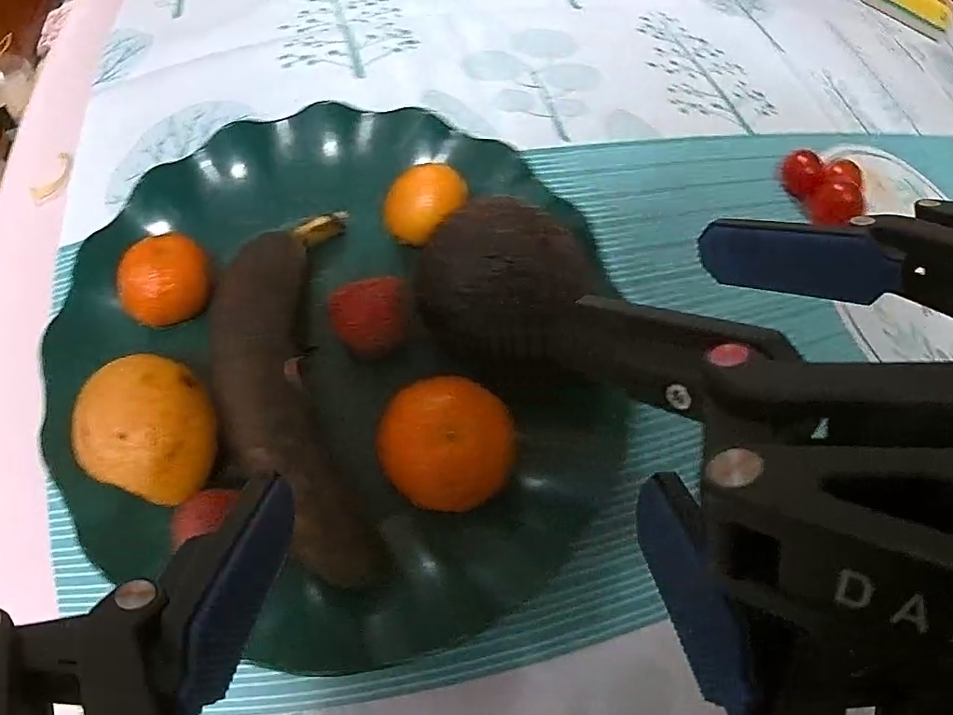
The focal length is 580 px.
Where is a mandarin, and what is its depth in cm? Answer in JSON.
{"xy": [446, 444], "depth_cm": 17.9}
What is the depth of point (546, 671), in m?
0.183
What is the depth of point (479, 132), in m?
0.287
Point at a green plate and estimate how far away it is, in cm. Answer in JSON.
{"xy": [313, 141], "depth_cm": 25.7}
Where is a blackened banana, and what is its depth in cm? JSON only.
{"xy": [276, 392], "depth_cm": 18.3}
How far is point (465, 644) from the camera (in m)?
0.187
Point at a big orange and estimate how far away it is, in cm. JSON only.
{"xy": [145, 416], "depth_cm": 16.4}
